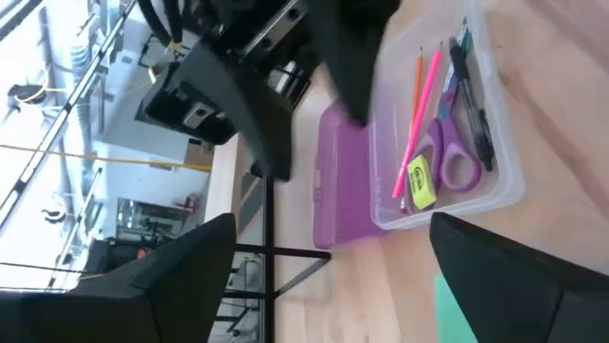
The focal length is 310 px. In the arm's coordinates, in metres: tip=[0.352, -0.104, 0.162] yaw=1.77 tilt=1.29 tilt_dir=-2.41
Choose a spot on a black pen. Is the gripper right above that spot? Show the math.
Black pen: at (477, 115)
Spot straight below the gripper: (578, 291)
Error right in the image ≈ -0.005 m
Error up in the image ≈ 0.144 m
Image right, in the arm's axes = (cos(yaw), sin(yaw)) = (cos(1.77), sin(1.77)) = (-0.198, 0.980)
Image up, in the arm's axes = (-sin(yaw), cos(yaw)) = (-0.980, -0.198)
Move = error right × image right + error up × image up = -0.005 × (-0.198, 0.980) + 0.144 × (-0.980, -0.198) = (-0.140, -0.033) m
Goal = tip + move = (0.352, -0.104) + (-0.140, -0.033) = (0.212, -0.137) m
Length of the move = √((-0.140)² + (-0.033)²) = 0.144 m
Lined up (within 0.02 m)? 0.144 ≥ 0.02, so no
